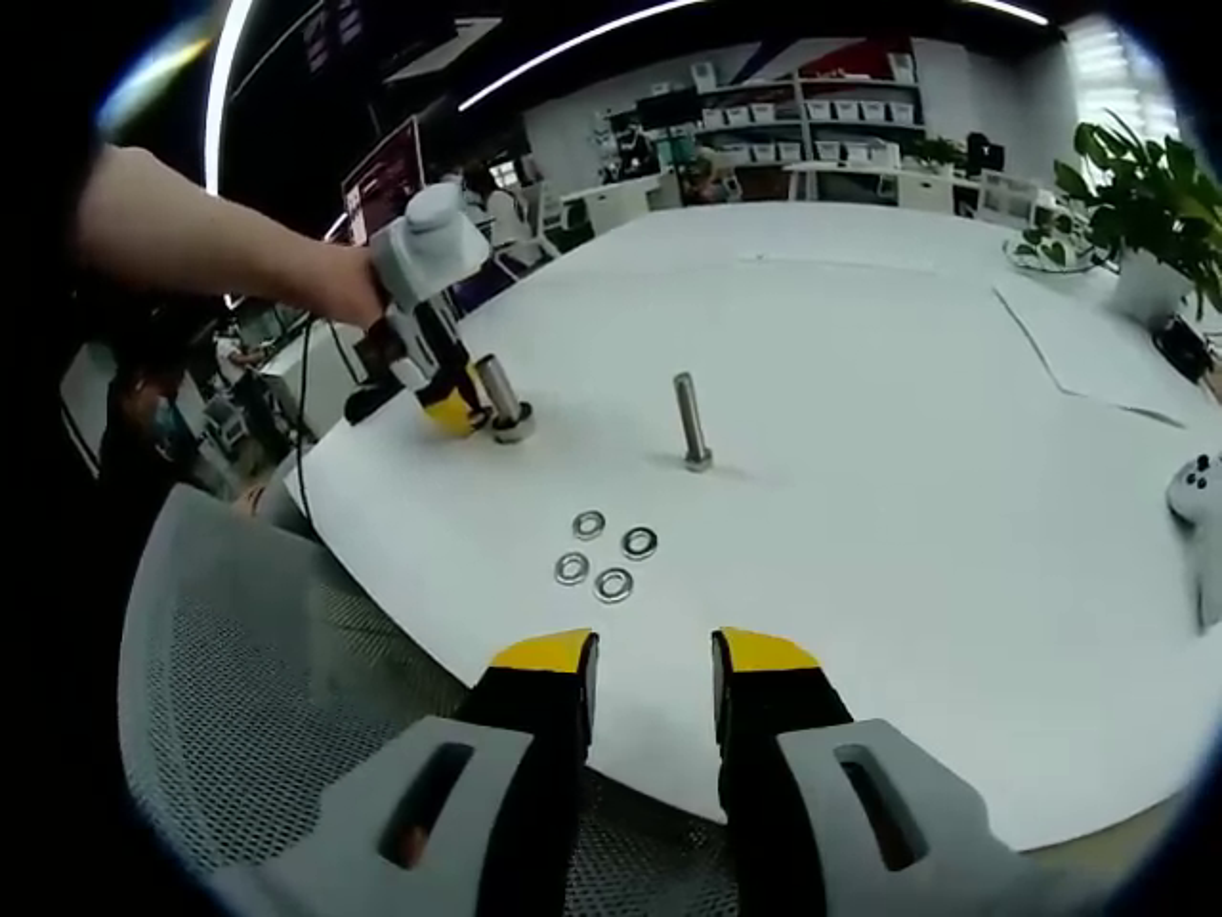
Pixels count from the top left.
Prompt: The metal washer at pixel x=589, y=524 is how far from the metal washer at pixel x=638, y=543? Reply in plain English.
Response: Around 3.5 cm, point to point.

